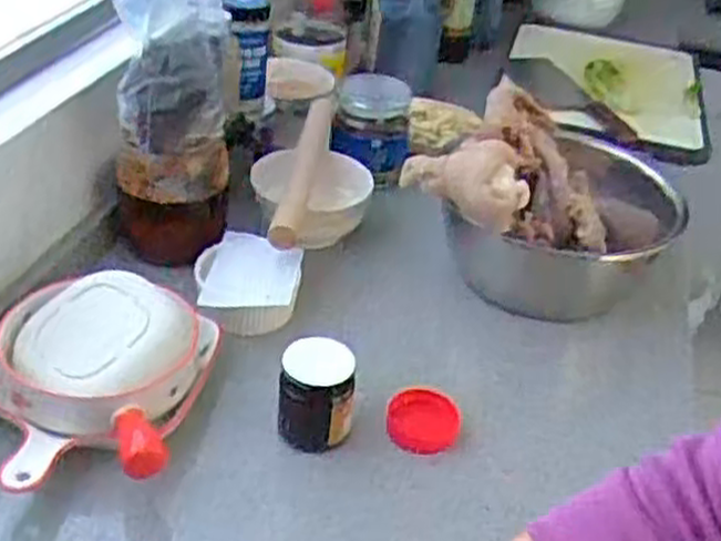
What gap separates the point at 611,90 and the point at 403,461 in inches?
28.10

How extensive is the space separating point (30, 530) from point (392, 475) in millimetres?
267

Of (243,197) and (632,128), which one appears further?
(632,128)

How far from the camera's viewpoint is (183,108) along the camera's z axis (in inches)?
29.02

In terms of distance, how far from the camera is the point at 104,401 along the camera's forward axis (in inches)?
25.26

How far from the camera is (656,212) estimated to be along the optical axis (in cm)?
101.1

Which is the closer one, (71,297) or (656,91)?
(71,297)

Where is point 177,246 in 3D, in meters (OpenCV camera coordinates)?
(-0.174, -0.023, 0.844)

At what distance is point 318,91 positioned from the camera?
3.353 feet

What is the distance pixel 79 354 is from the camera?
0.667m

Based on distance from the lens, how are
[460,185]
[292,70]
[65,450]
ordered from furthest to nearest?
[292,70], [460,185], [65,450]

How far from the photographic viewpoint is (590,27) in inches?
51.75

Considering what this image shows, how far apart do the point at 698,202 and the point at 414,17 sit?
704 mm

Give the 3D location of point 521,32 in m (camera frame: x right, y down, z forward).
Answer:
(0.233, -0.344, 1.276)

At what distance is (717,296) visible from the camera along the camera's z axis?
169.6 centimetres

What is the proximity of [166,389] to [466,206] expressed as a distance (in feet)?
1.026

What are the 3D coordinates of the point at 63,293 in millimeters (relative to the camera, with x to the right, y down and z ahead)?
(-235, 18, 703)

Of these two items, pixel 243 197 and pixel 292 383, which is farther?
pixel 243 197

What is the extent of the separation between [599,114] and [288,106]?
1.284 ft

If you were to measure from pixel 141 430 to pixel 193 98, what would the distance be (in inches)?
11.31

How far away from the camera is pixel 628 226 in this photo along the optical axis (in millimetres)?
995

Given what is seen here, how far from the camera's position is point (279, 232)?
785mm

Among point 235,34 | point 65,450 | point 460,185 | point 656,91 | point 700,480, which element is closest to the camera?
point 700,480
